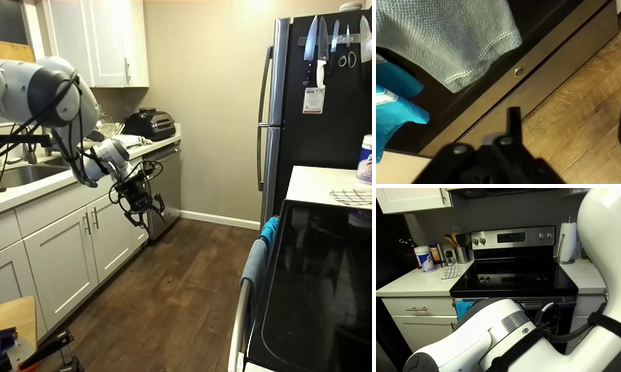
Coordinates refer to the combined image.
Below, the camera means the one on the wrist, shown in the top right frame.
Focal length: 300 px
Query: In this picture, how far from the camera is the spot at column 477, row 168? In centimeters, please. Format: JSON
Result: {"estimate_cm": 11.7}
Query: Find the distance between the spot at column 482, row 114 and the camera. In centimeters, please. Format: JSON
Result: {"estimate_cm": 90.8}
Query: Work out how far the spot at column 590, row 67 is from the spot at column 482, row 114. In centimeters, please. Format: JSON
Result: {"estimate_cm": 47.8}
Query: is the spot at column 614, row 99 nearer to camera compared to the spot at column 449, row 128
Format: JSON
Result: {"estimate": false}
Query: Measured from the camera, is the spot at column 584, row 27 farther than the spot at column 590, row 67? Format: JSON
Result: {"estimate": false}
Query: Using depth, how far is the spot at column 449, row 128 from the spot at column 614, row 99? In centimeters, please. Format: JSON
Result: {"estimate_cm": 59.5}
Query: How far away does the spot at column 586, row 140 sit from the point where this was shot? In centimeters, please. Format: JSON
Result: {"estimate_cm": 104.7}
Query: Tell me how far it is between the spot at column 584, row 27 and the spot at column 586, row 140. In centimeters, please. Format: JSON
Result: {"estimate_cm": 40.6}
